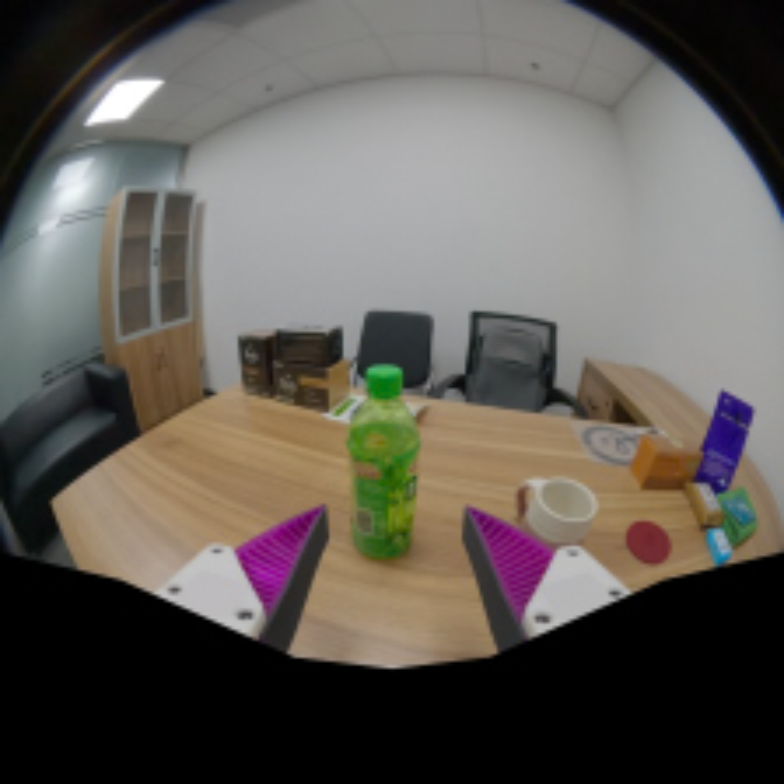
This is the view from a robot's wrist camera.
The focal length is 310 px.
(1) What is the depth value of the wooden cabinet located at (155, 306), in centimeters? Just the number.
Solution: 190.1
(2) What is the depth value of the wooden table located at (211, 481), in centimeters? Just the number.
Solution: 40.6
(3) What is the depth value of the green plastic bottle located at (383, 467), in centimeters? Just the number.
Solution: 25.8
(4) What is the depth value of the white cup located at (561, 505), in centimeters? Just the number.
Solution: 31.3
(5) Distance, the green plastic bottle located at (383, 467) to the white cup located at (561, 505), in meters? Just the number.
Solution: 0.233
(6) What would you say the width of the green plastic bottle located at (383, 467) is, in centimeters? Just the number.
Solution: 5.6
